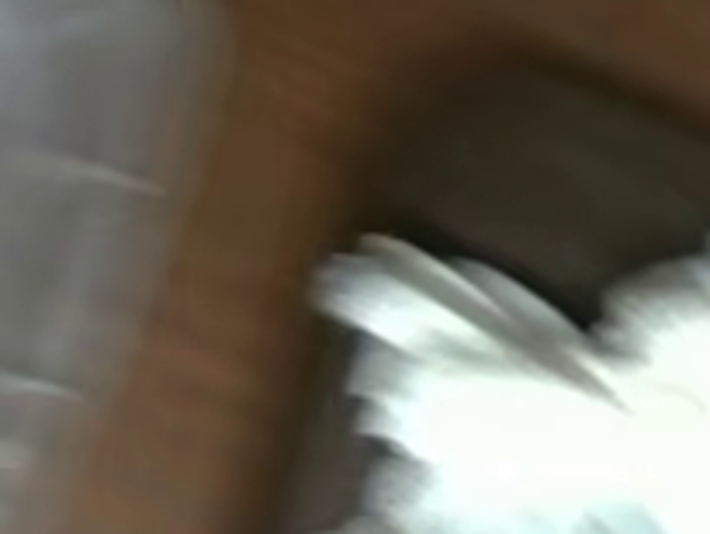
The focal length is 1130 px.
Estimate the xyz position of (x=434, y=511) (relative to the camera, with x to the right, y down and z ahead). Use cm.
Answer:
(1.9, 5.8, 26.8)

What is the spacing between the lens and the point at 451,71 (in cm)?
27.8

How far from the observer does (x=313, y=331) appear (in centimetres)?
26.6

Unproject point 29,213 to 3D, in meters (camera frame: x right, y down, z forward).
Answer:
(-0.065, -0.011, 0.256)

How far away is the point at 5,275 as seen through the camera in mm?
254

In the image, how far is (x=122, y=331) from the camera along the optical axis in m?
0.259

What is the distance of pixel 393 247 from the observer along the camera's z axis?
271 millimetres

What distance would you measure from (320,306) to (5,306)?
0.064 meters

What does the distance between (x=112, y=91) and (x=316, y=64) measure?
0.045 metres

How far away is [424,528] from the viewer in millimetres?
267

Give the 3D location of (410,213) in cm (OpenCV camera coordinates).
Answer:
(1.4, -1.3, 27.2)

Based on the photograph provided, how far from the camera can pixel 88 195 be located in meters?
0.259

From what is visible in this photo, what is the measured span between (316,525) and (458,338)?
5.4cm

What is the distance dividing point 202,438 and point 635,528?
0.353 ft

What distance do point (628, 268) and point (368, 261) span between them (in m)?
0.067

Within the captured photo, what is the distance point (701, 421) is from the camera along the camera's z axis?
28.3cm

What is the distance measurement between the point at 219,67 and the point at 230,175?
0.079 feet

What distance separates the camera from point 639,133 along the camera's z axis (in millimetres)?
285
